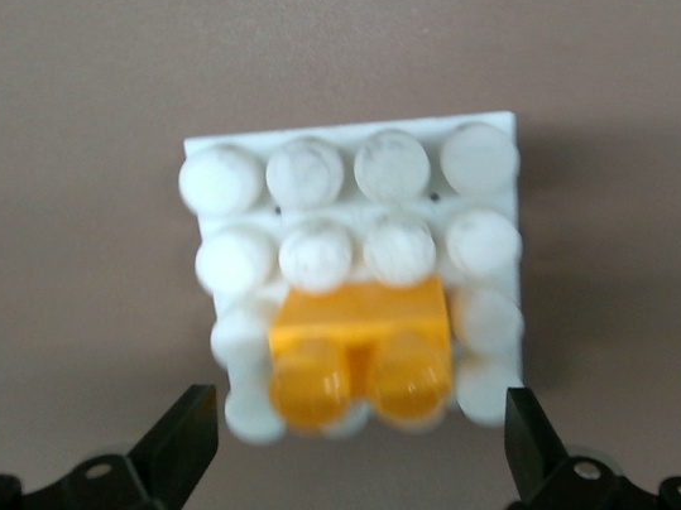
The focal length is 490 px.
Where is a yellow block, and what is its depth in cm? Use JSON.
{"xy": [355, 340], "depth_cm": 16.7}
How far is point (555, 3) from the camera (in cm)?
18.4
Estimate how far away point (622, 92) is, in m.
0.192
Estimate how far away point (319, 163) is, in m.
0.182
